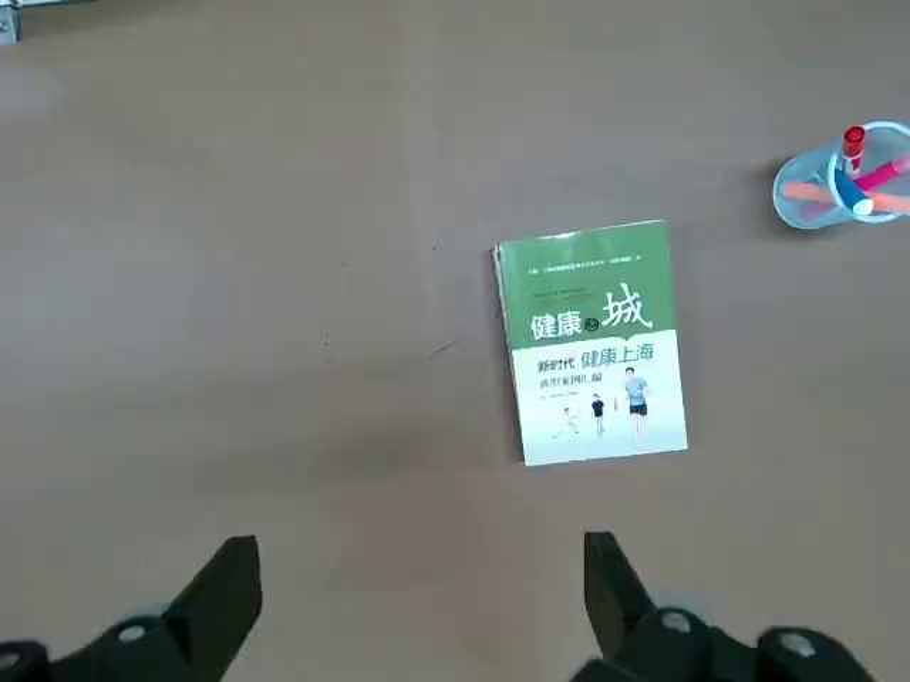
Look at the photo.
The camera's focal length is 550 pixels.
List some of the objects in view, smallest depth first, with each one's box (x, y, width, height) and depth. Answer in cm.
red marker: [842, 126, 24, 52]; 49.4 cm
blue marker: [835, 168, 39, 48]; 51.8 cm
blue plastic cup: [772, 121, 138, 109]; 52.1 cm
orange marker: [783, 182, 127, 31]; 55.0 cm
green and white book: [493, 222, 195, 244]; 57.3 cm

